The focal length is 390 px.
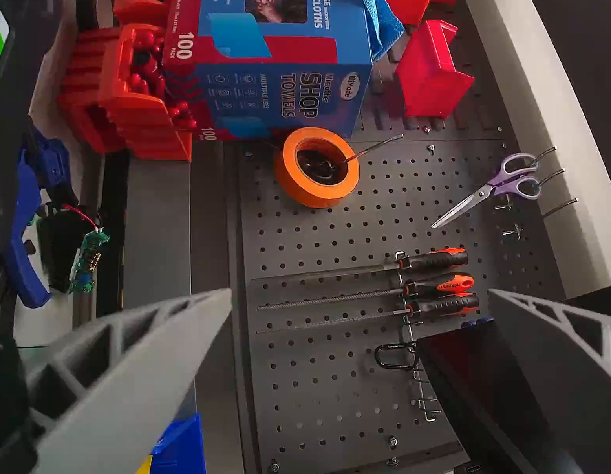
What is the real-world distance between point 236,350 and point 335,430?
0.160 m

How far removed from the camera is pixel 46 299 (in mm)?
372

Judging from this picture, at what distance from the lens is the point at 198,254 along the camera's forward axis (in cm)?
54.8

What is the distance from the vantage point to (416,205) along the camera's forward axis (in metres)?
0.587

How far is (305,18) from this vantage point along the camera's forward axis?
0.424 metres

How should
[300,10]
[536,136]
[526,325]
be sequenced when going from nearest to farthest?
[526,325] < [300,10] < [536,136]

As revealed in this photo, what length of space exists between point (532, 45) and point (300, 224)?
0.677 m

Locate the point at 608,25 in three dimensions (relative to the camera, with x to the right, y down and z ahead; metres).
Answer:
(0.536, -0.372, 0.533)

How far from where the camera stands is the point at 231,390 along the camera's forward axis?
51.1cm

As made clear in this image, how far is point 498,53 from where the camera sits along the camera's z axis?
0.718 meters

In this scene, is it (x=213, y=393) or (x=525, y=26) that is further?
(x=525, y=26)

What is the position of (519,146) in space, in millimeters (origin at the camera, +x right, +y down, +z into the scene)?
(404, -166, 659)

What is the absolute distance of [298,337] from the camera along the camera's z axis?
51.3cm

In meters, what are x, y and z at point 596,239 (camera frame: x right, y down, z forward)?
(0.540, 0.016, 0.626)

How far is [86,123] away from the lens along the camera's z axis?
0.489 meters

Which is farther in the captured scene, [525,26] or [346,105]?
[525,26]

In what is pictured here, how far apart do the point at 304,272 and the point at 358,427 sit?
0.212 meters

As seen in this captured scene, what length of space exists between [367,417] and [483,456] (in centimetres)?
25.8

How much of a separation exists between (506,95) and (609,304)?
501 mm

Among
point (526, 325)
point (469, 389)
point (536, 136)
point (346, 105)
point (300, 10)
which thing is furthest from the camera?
point (536, 136)

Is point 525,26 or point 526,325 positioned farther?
point 525,26

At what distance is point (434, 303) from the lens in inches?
20.40

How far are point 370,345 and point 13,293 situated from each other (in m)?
0.406
